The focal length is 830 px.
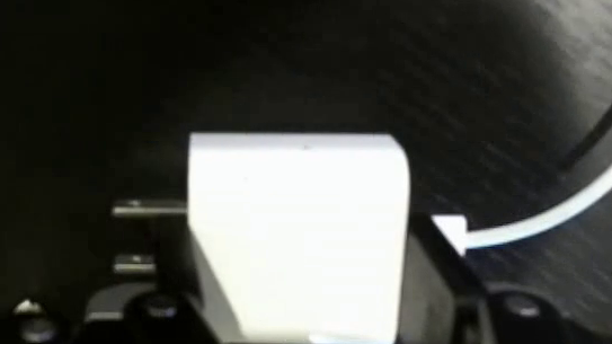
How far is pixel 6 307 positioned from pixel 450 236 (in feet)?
0.343

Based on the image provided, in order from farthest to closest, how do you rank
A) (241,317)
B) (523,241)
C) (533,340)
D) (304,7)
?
(523,241) > (304,7) > (241,317) > (533,340)

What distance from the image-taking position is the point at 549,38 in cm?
19.1

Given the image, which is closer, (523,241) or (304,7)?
(304,7)

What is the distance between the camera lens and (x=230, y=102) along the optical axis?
0.186 meters

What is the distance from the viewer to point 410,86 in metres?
0.190

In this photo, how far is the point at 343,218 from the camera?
0.156 m

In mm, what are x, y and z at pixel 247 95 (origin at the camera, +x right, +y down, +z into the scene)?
(-13, -17, 186)

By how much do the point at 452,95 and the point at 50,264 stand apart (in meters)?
0.100

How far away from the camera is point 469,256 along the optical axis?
0.667 feet

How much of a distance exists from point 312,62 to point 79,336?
0.291ft

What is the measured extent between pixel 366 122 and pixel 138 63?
5.3 centimetres

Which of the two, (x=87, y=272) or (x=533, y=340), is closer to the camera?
(x=533, y=340)

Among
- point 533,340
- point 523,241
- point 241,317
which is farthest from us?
point 523,241

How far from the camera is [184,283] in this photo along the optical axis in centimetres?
13.8

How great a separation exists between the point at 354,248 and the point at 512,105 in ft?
0.193

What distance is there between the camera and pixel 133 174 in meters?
0.187

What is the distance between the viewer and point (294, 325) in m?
0.159

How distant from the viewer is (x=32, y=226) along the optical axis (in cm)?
18.8

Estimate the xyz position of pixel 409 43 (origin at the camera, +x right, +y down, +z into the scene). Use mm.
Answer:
(22, -28, 187)

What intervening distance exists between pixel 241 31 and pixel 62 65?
40 mm

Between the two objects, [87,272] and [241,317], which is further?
[87,272]

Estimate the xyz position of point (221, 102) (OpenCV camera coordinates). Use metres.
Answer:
(-0.019, -0.016, 0.185)
